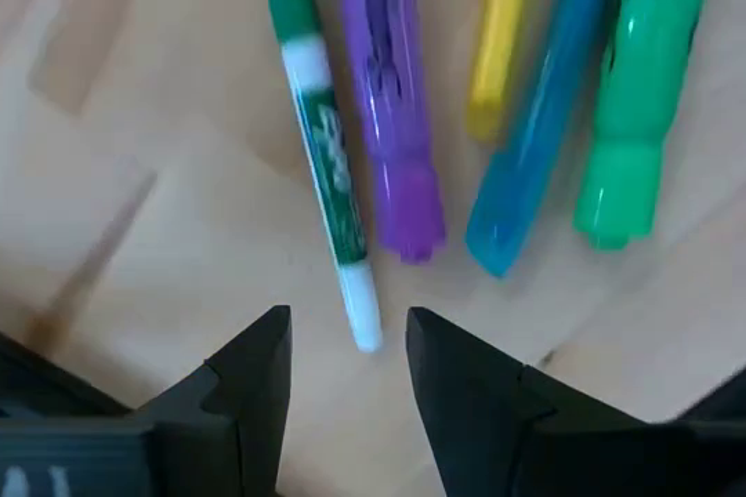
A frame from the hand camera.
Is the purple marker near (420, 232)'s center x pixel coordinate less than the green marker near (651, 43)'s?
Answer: yes
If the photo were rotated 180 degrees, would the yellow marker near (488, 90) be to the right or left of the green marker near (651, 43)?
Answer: right
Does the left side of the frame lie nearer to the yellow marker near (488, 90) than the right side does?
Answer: no
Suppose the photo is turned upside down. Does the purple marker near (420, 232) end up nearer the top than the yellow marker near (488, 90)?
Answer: yes
